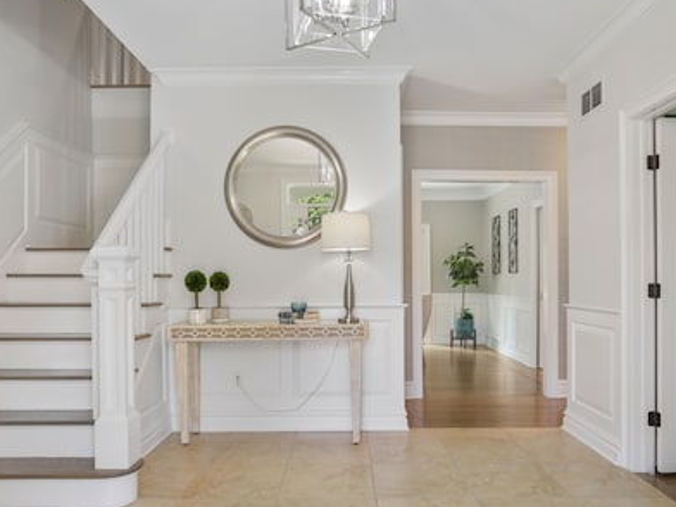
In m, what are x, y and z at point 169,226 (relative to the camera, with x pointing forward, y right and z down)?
(4.22, -1.23, -0.19)

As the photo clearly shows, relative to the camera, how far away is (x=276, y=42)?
3.72 meters

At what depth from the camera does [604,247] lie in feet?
11.7

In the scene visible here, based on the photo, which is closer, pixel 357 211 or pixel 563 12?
pixel 563 12

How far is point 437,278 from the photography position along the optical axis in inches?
392

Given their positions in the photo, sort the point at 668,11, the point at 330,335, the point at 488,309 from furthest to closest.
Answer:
the point at 488,309 > the point at 330,335 > the point at 668,11

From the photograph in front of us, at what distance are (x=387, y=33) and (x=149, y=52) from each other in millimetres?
1594

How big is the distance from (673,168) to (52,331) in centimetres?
389

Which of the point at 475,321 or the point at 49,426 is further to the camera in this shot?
the point at 475,321

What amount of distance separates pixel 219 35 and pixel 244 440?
8.67 feet

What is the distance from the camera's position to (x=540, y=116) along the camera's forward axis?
17.5 feet

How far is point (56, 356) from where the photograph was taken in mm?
3442

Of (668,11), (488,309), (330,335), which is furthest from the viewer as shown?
(488,309)

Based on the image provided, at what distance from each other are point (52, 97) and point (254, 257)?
202cm

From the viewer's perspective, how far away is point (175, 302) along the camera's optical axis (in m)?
4.21

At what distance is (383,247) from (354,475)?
1701 mm

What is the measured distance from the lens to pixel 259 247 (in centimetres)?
425

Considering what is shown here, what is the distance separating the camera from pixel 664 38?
116 inches

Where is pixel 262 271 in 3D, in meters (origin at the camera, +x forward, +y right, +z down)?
(4.24, -0.56, 0.14)

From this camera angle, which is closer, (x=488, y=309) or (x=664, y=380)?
(x=664, y=380)

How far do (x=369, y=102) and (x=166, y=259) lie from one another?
6.17 feet

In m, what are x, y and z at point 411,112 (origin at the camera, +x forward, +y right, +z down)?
(5.26, 0.67, -1.27)

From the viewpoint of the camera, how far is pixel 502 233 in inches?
344
